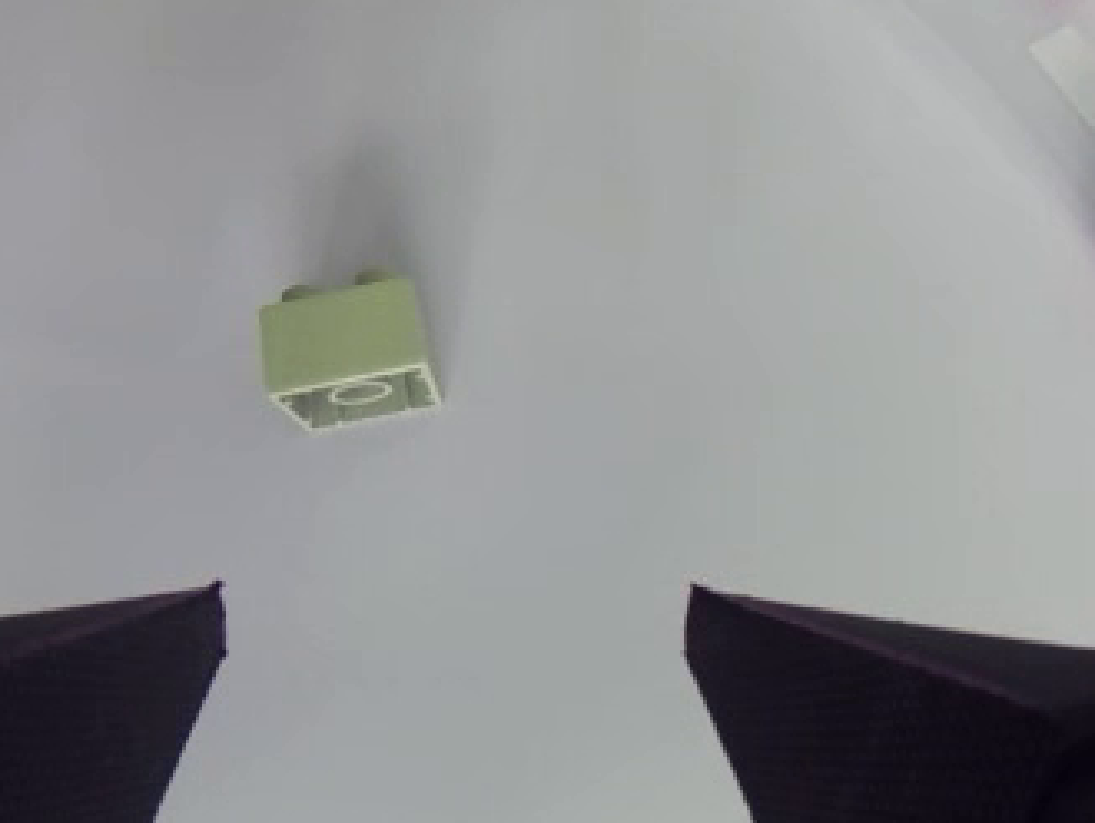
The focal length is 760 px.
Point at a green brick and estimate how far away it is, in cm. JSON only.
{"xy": [346, 356], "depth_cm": 14.4}
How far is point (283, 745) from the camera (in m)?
0.154
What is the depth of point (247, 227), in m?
0.185
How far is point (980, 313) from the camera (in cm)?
16.5
